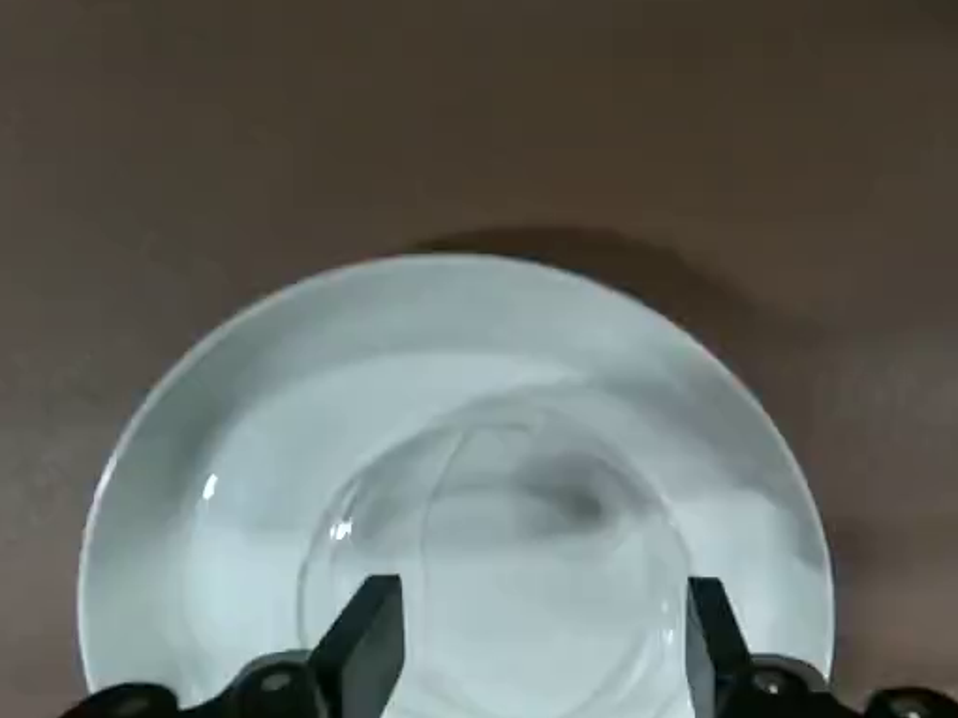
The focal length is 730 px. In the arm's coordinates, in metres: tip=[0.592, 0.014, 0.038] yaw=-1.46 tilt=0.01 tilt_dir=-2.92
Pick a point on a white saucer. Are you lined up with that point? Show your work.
White saucer: pixel (188, 470)
Spot straight below the gripper: (556, 543)
Error right in the picture ≈ -0.093 m
Error up in the picture ≈ 0.021 m
Picture right, in the arm's axes = (cos(yaw), sin(yaw)) = (cos(-1.46), sin(-1.46)) = (0.111, -0.994)
Picture up, in the arm's axes = (-sin(yaw), cos(yaw)) = (0.994, 0.111)
Move = error right × picture right + error up × picture up = -0.093 × (0.111, -0.994) + 0.021 × (0.994, 0.111) = (0.011, 0.095) m
Target = tip + move = (0.592, 0.014) + (0.011, 0.095) = (0.603, 0.109) m
Distance to move = √(0.011² + 0.095²) = 0.096 m
Lined up (within 0.02 m)? 0.096 ≥ 0.02, so no
